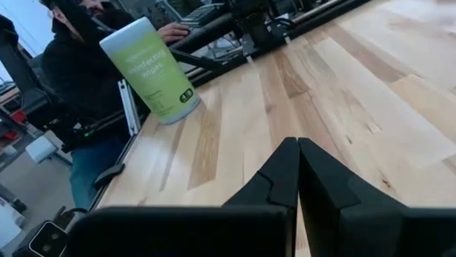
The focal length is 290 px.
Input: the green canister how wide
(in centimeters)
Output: Around 10.1cm, I'd say.
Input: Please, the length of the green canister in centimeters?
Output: I make the green canister about 21.1cm.
